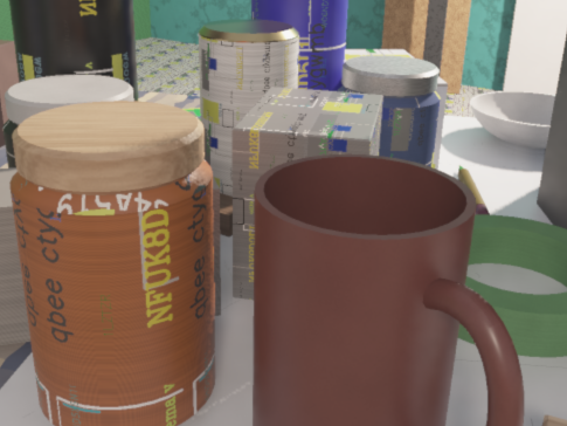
* **spatial distance the mug @ x=370, y=318 to pixel x=168, y=186:** 8.4 centimeters
* **further back: pixel x=237, y=73 or the jar @ x=117, y=266:** pixel x=237, y=73
* **the pen @ x=467, y=179 z distance from camera:** 52.1 centimeters
* **depth of the mug @ x=370, y=318:** 21.1 centimeters
* **distance camera to pixel x=343, y=334:** 21.4 centimeters
* **point-to-point distance the pen @ x=467, y=179–the jar @ x=117, y=266:** 34.6 centimeters
* **camera distance pixel x=9, y=102 minus pixel x=168, y=186:** 12.7 centimeters
* **real distance pixel x=237, y=73 to pixel x=316, y=256:** 25.1 centimeters
